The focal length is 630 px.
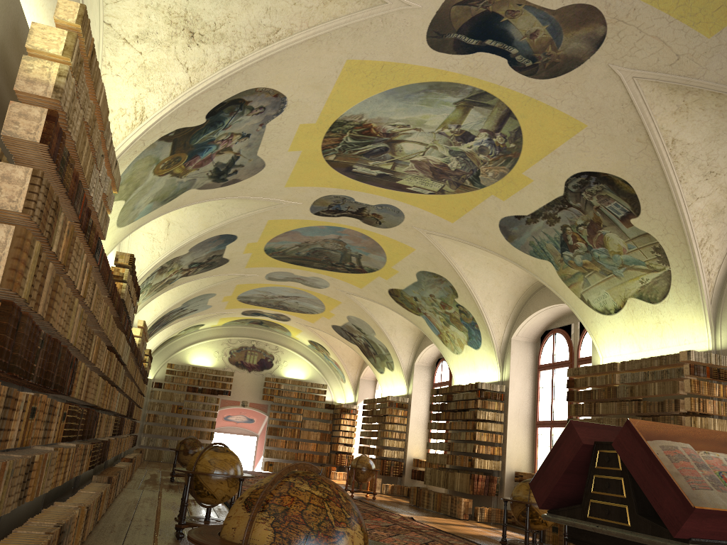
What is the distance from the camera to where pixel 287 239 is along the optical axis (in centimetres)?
1879

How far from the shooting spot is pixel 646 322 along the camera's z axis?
13035 mm

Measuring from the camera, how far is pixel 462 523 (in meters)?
16.4

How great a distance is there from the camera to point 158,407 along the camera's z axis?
3147 cm

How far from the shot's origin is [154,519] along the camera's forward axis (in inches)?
440

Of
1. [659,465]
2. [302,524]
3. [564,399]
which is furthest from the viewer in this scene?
[564,399]

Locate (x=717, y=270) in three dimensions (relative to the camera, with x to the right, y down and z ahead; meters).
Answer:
(6.50, -0.26, 11.56)

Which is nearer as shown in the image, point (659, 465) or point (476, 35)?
point (659, 465)

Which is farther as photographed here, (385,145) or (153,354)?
(153,354)

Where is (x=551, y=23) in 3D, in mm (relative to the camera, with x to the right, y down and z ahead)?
(2596, -3610, 8668)

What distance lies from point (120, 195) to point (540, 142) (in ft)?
24.1

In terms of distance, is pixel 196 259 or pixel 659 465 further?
pixel 196 259

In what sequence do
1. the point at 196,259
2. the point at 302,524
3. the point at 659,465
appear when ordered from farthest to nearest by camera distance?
the point at 196,259
the point at 659,465
the point at 302,524

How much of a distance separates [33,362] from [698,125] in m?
9.71

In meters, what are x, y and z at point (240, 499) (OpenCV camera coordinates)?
(-0.73, 1.28, 3.75)

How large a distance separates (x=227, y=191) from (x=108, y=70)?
17.4 feet

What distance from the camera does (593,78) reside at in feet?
31.3

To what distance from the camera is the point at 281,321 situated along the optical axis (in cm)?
3184

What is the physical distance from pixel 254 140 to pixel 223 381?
23.3 meters

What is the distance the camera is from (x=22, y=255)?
4612mm

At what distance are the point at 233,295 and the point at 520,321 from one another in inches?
497

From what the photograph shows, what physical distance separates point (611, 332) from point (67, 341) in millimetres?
11270

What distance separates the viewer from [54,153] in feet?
16.4
